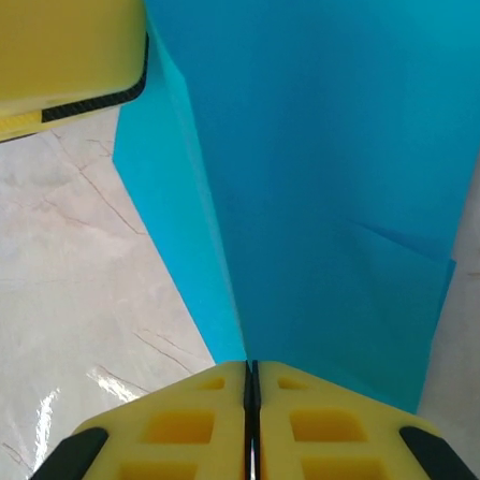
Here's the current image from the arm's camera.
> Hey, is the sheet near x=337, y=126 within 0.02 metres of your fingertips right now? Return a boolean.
False
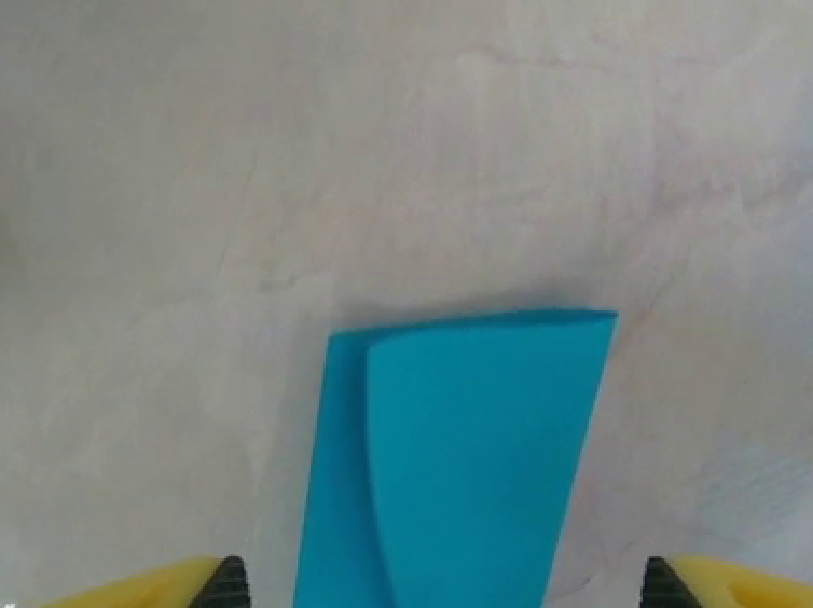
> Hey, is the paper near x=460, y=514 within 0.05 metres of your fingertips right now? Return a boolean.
False
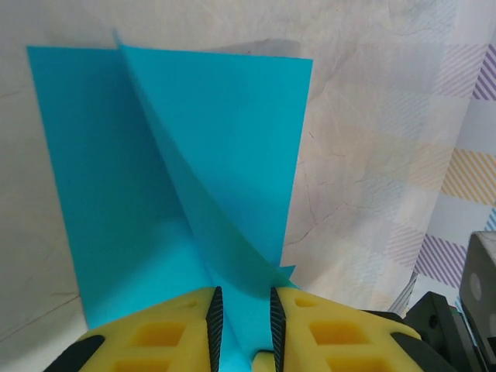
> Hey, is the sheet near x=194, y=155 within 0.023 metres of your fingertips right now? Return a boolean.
False
